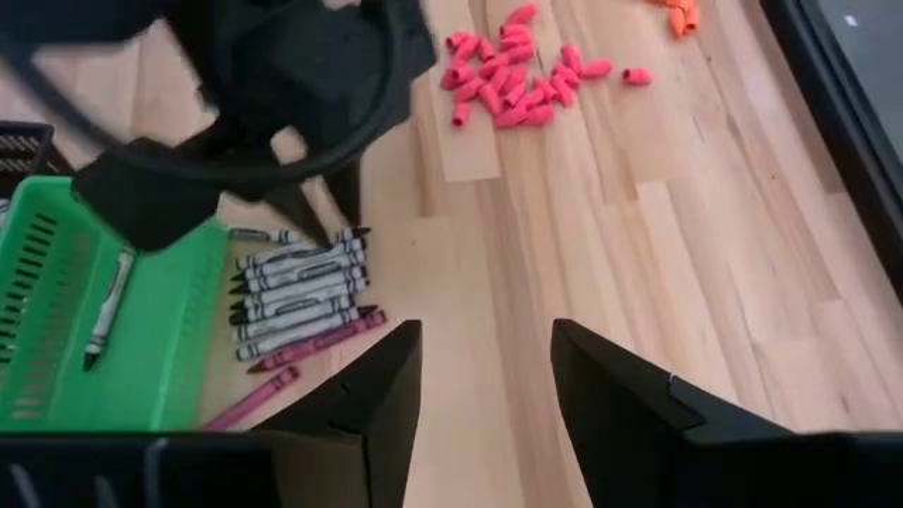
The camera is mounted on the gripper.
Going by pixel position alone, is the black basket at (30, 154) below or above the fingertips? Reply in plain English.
In the image, the black basket at (30, 154) is above the fingertips.
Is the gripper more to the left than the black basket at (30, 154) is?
Nope
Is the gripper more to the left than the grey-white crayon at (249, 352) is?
Nope
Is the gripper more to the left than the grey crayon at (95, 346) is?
Nope
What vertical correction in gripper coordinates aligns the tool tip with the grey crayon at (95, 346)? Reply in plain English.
The up/down move of the end effector in its own frame that lines it up with the grey crayon at (95, 346) is 9.5cm down.
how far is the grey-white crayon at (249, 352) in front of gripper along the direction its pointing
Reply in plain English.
Projected onto the approach axis, the distance from the fingertips to the grey-white crayon at (249, 352) comes to 15.1cm.
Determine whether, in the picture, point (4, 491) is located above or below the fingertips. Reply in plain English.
In the picture, point (4, 491) is below the fingertips.
